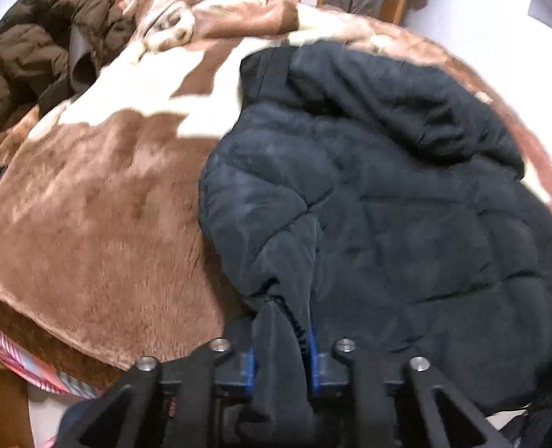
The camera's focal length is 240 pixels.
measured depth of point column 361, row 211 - 166 millimetres
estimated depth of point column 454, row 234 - 165 millimetres
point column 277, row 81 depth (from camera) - 262 millimetres
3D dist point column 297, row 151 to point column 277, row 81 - 146 millimetres
